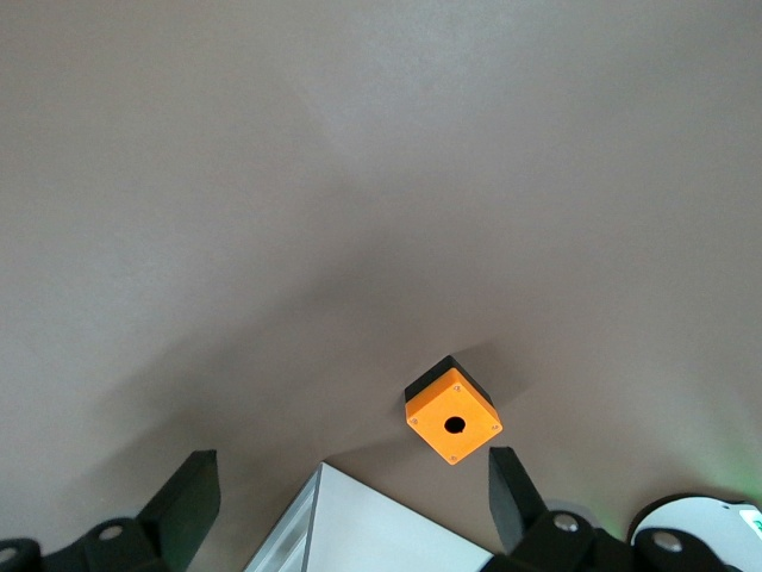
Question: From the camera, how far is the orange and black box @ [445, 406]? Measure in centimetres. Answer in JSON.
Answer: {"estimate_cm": 47.6}

